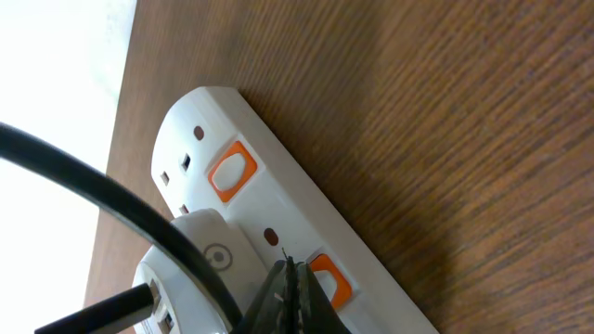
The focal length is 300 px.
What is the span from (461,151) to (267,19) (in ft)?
0.303

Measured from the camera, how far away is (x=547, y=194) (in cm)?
7.5

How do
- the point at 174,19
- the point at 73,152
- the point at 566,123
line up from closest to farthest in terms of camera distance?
1. the point at 566,123
2. the point at 174,19
3. the point at 73,152

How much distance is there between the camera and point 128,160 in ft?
0.830

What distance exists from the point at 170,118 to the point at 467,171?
0.122m

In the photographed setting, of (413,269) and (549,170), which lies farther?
(413,269)

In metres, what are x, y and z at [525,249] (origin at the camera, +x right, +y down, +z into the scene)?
(0.062, 0.022, 0.080)

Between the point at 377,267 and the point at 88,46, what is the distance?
22.8cm

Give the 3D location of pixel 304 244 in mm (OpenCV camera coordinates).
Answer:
(4, 26, 101)

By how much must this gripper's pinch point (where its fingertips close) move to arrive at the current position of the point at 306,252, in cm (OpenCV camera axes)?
(0.4, -0.6, 0.6)

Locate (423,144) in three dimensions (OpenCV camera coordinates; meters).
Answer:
(0.040, -0.007, 0.093)

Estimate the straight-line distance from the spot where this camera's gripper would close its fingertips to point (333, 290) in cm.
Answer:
1.4

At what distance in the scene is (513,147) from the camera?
0.078 meters

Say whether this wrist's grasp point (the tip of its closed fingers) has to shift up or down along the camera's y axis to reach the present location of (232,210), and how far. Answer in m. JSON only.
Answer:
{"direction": "up", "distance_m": 0.018}

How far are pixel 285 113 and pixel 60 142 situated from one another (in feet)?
0.722

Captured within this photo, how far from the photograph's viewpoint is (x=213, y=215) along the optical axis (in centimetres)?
10.3

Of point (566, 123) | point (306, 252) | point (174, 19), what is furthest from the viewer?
point (174, 19)

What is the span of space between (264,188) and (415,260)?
2.24 inches

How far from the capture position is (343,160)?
0.370 feet

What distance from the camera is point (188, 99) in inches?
5.21

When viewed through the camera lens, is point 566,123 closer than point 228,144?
Yes

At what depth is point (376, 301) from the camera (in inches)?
3.60

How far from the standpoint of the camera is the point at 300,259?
0.102 meters

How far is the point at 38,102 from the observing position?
211mm

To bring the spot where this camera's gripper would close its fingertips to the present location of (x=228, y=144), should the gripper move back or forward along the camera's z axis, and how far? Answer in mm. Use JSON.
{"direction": "forward", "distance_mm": 26}

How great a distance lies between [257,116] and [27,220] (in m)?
0.288

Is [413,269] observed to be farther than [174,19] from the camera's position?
No
